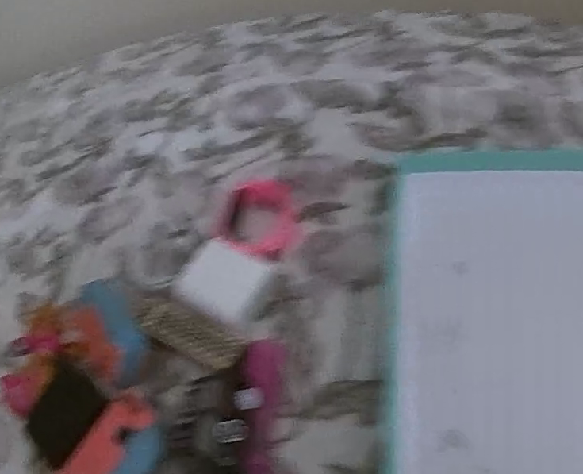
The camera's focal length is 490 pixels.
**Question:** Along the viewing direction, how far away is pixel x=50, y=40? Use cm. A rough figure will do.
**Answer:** 71 cm.

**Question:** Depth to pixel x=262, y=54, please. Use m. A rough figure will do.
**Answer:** 0.49 m.

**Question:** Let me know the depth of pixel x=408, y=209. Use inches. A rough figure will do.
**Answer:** 11 in.

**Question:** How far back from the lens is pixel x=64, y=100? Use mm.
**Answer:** 602 mm.

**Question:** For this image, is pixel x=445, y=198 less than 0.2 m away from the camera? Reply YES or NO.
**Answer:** NO.

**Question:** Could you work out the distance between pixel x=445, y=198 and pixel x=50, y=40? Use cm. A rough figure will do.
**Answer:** 74 cm.

